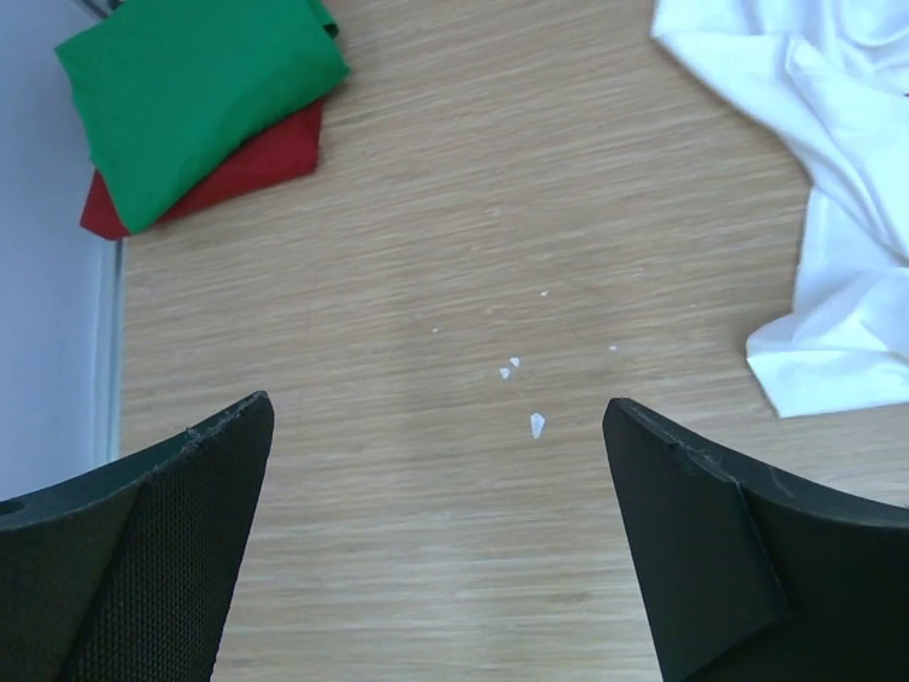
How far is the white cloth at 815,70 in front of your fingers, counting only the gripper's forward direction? roughly 26.4 centimeters
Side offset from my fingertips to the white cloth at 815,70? 22.8 centimeters right
